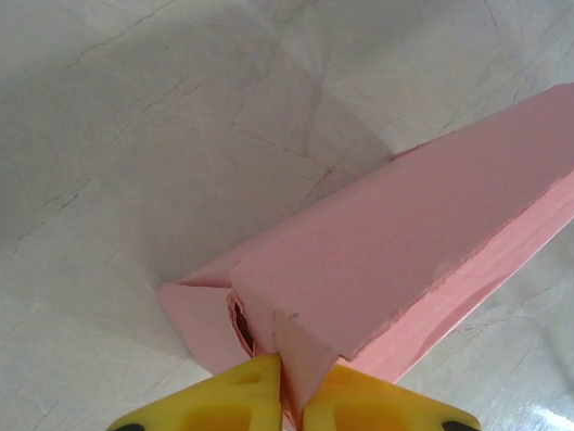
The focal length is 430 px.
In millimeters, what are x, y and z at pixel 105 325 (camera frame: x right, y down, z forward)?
(-75, 45, 174)

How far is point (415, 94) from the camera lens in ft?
0.862

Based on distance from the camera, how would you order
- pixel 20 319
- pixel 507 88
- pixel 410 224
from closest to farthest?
pixel 410 224
pixel 20 319
pixel 507 88

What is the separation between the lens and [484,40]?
29.8 centimetres

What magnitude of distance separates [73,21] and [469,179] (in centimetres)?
16.8

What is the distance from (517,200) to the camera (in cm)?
9.4

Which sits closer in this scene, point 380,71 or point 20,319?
point 20,319

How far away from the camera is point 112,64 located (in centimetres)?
18.2

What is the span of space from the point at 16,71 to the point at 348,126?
0.518ft

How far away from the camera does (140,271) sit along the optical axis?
0.182m

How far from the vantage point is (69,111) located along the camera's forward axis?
17.3 cm

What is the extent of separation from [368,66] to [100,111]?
150mm

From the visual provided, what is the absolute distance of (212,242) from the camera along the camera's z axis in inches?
7.77

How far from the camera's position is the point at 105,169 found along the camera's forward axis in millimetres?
178

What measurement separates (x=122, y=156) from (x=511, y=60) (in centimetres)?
28.2

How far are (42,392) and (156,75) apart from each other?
5.47 inches

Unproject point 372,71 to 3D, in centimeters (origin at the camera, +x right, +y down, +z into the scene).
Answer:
(5.0, -8.4, 24.9)

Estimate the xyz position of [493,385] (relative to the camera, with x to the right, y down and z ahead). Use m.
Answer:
(0.136, 0.113, 0.279)

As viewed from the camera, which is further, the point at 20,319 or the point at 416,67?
the point at 416,67

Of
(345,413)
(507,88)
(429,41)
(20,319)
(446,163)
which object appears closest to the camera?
(345,413)

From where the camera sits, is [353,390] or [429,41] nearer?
[353,390]

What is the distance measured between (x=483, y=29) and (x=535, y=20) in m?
0.066

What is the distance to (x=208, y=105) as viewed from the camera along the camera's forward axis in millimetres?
201
